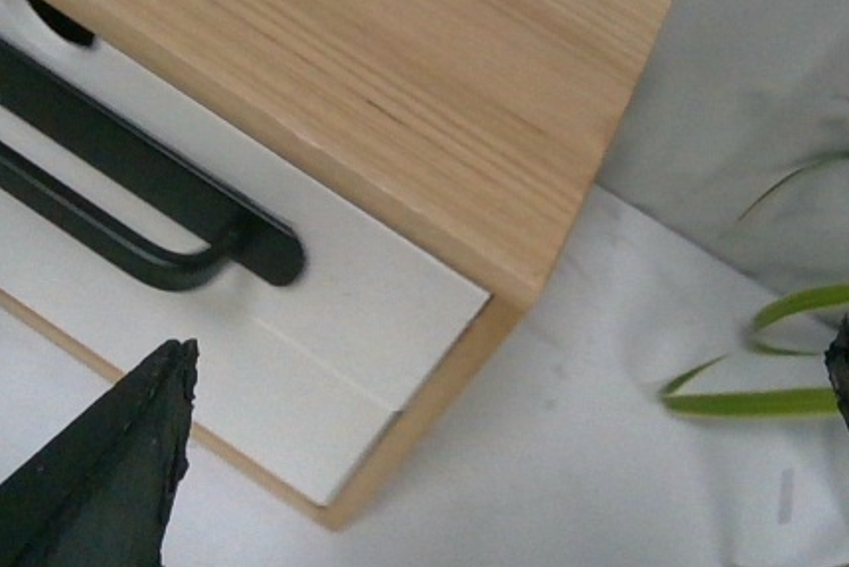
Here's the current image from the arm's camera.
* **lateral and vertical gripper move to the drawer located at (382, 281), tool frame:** 2.0 cm to the left, 8.3 cm down.
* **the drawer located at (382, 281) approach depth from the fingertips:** 11.8 cm.
